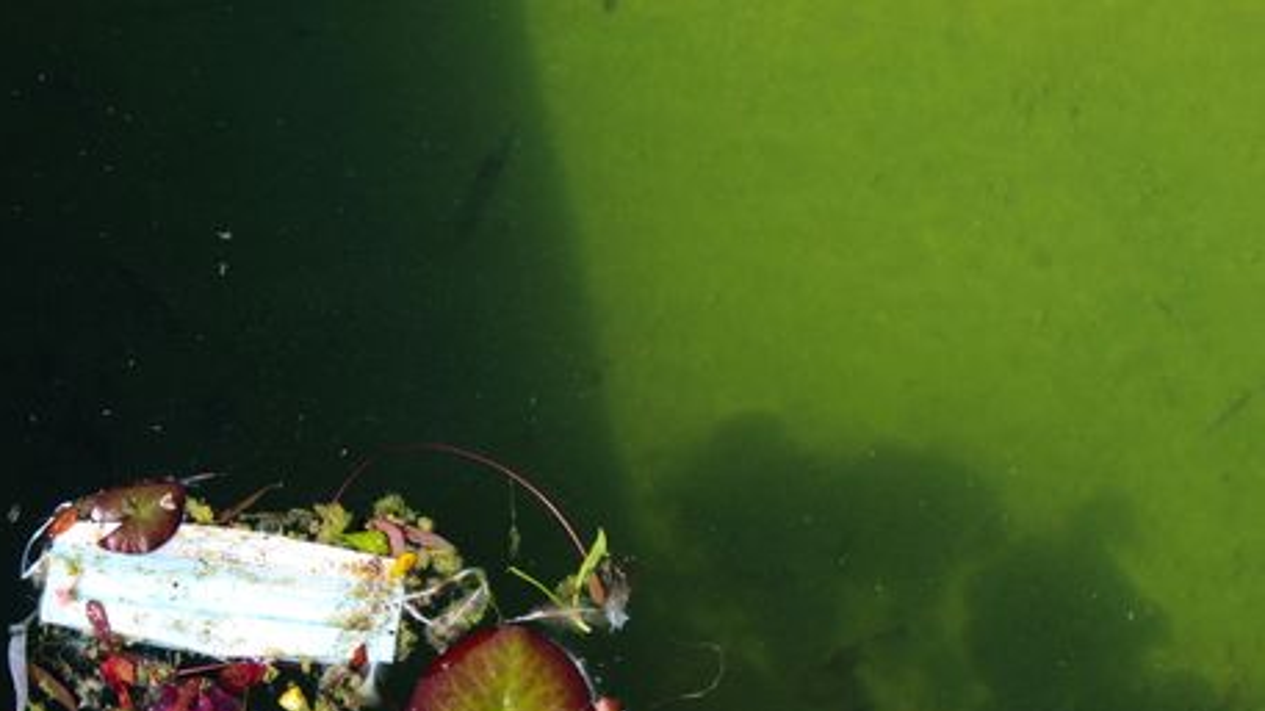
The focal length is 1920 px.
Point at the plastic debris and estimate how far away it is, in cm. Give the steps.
Location: (228, 593)
Edges: (42, 576), (399, 610)
Size in the image = √((399 − 42)² + (610 − 576)²) = 359 px
Real size ≈ 17.9 cm
Depth = focal length × real size ÷ size in the image = 1920 × 17.9 ÷ 359 = 95.7 cm
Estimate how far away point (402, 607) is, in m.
0.97
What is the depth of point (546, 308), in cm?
100.5
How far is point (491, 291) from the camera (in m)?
1.00
